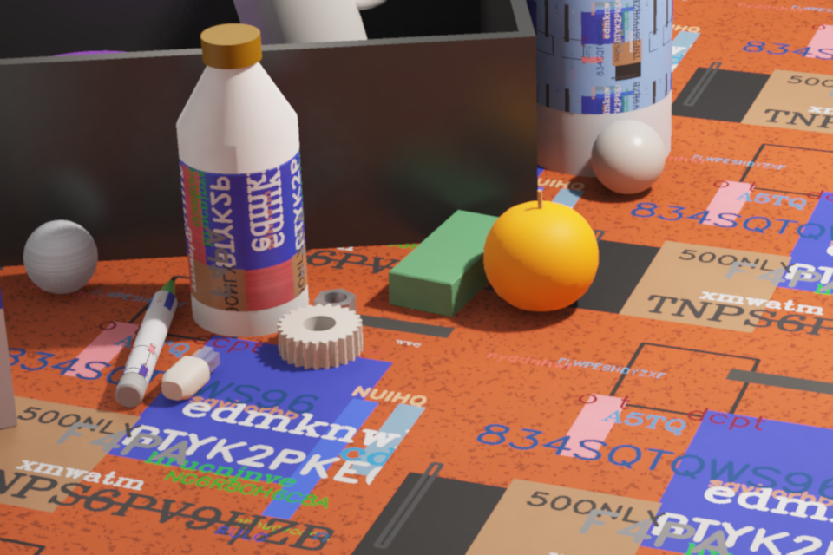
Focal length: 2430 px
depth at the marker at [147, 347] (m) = 1.23
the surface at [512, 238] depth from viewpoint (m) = 1.25
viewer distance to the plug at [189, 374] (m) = 1.20
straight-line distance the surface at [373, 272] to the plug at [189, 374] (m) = 0.16
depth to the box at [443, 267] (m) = 1.29
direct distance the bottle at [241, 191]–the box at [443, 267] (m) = 0.12
